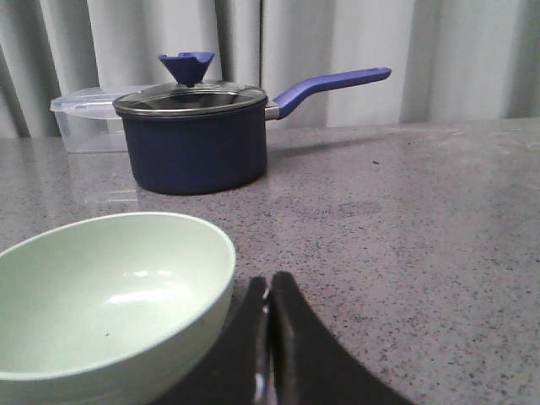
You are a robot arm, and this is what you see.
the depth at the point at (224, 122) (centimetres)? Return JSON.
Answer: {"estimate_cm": 40.3}
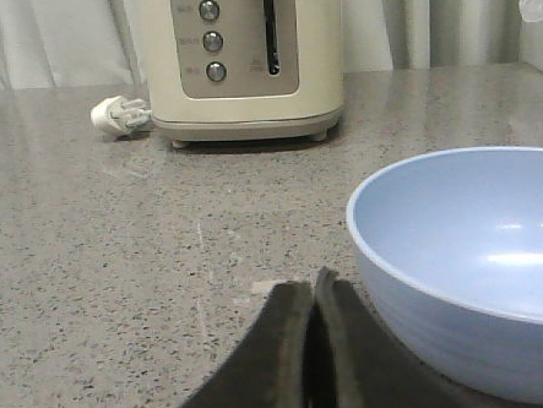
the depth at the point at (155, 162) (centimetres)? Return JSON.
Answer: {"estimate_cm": 44.6}
